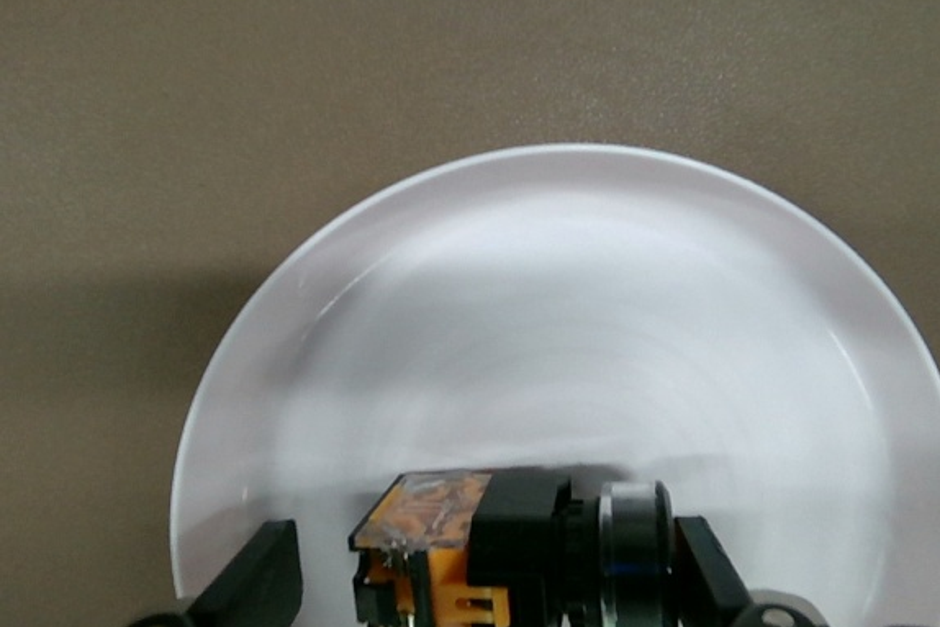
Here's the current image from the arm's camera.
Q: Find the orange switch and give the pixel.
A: (493, 557)
